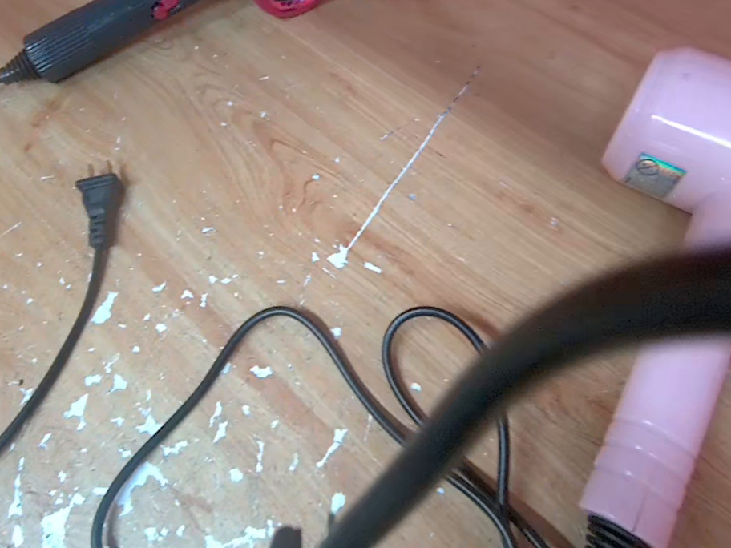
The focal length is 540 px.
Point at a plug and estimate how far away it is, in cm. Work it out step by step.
Pixel: (100, 187)
Edges: (97, 174), (112, 240)
Size in pixels = sqrt((112 - 97)**2 + (240 - 174)**2) = 68 px
Real size ~ 4.1 cm
Distance = focal length * real size / size in pixels = 540 * 4.1 / 68 = 32.6 cm
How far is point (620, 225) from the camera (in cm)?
31.5
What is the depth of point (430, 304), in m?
0.30
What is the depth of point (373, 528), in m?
0.08
